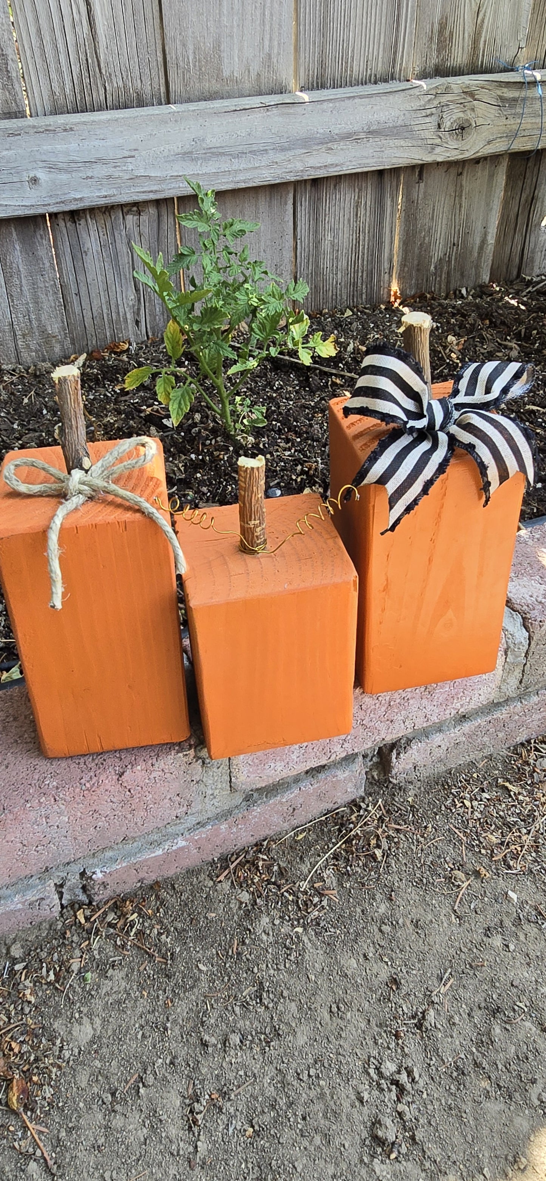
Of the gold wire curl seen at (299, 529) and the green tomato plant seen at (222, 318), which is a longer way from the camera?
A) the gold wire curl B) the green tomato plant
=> B)
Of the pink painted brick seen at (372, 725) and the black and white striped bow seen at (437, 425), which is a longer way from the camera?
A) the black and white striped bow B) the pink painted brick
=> B)
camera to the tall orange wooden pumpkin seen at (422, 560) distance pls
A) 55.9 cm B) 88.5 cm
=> A)
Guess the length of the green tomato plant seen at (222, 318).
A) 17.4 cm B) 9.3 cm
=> A)
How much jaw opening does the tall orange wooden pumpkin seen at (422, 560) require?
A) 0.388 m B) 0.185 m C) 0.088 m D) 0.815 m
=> C)
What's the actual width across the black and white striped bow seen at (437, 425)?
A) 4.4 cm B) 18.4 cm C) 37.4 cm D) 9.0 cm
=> D)
